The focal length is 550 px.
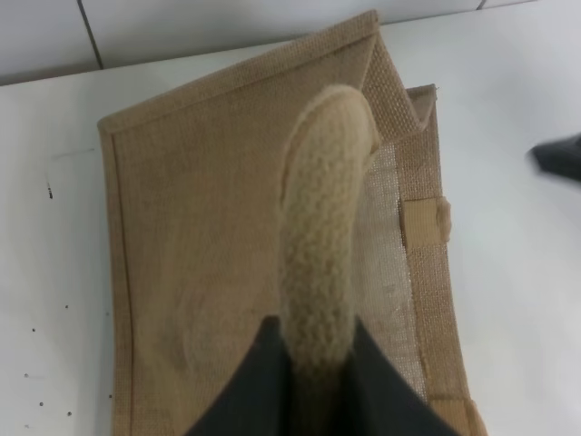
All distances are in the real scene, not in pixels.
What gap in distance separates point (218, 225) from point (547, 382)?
0.333 metres

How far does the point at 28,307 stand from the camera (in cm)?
47.2

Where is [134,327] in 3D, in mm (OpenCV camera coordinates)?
(-129, 93, 459)

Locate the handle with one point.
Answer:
(322, 227)

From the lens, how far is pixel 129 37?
1.726 feet

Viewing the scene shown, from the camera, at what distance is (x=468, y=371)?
0.498 metres

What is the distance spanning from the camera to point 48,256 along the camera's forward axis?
0.483 metres

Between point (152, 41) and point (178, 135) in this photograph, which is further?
point (152, 41)

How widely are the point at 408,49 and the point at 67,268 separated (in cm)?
39.2

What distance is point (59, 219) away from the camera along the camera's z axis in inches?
19.35

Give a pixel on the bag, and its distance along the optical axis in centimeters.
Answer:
(200,227), 43.4 centimeters

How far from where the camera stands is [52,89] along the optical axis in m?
0.516

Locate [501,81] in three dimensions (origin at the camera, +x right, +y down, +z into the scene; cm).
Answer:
(21.7, -13.8, 57.5)

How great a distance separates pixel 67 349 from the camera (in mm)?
469

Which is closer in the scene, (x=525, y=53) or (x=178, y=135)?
(x=178, y=135)

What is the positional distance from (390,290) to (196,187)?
178mm

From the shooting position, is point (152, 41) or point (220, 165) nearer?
point (220, 165)

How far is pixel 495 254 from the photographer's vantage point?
0.529m

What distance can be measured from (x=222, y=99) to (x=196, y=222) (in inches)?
3.87
